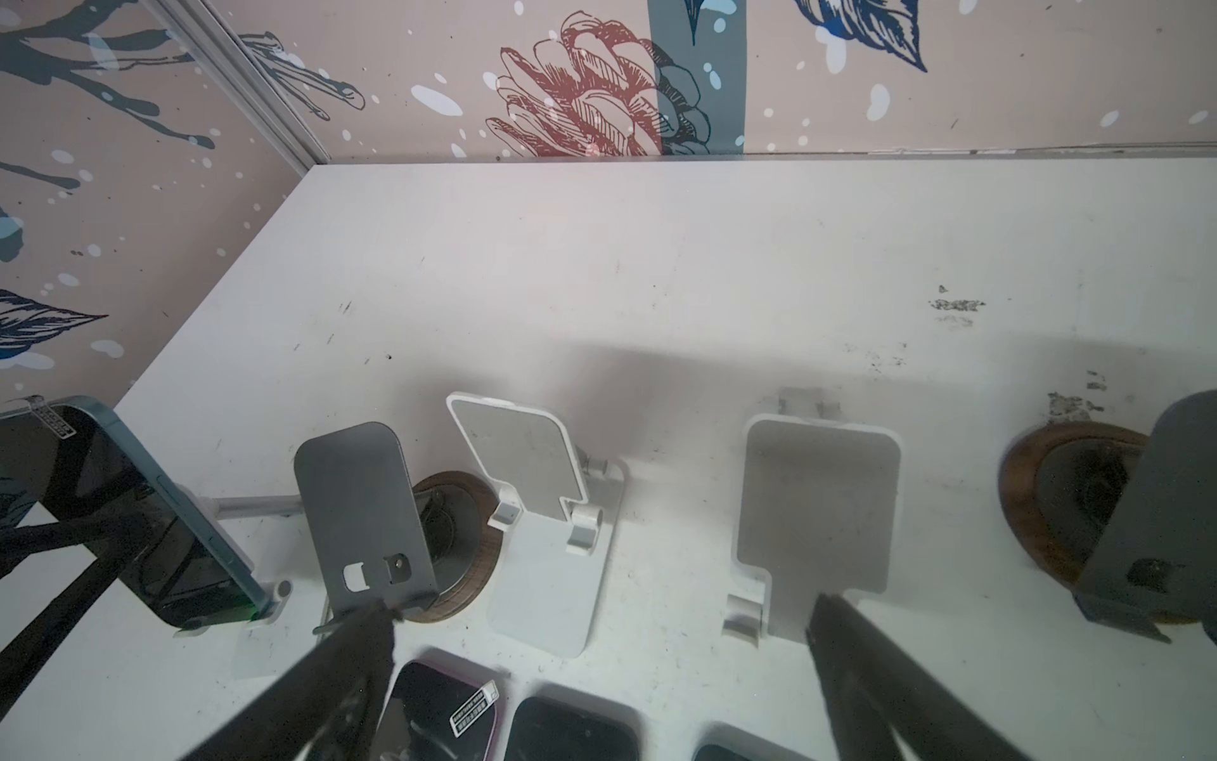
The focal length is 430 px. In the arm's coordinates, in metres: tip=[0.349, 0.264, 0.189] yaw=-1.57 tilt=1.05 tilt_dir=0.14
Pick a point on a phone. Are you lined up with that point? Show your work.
Phone: at (209, 590)
Where the gripper would land if lowered straight down: (673, 644)
Offset right in the picture: about -0.260 m
Offset up in the picture: about 0.025 m
Picture right, in the arm's axes = (cos(yaw), sin(yaw)) = (cos(-1.57), sin(-1.57)) = (0.001, -1.000)
Picture up, in the arm's axes = (-sin(yaw), cos(yaw)) = (1.000, 0.001)
Move = offset right * picture right + offset up * picture up = -0.260 * (0.001, -1.000) + 0.025 * (1.000, 0.001) = (0.025, 0.260) m
Target = tip + move = (0.349, 0.264) + (0.025, 0.260) = (0.374, 0.524) m
Length of the move = sqrt(0.025^2 + 0.260^2) = 0.261 m
Lined up (within 0.02 m)? 0.261 >= 0.02, so no
